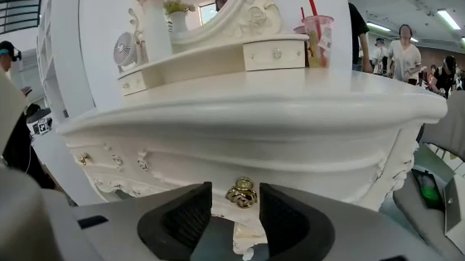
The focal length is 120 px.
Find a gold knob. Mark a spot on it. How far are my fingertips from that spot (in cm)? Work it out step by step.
Where the fingertips would meet: pixel (224, 181), depth ≈ 10.7 cm
Gold knob: pixel (241, 193), depth ≈ 11.2 cm
Ahead = object depth - fingertip depth = 11.2 - 10.7 = 0.5 cm
Right of the fingertips ≈ 1.6 cm
Down from the fingertips ≈ 1.6 cm
Total distance = √(ahead² + right² + down²) = √(0.5² + 1.6² + 1.6²) = 2.3 cm
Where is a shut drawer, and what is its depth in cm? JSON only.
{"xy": [214, 162], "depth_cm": 12.6}
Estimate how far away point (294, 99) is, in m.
0.066
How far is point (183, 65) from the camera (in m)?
0.435
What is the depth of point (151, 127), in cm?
10.0
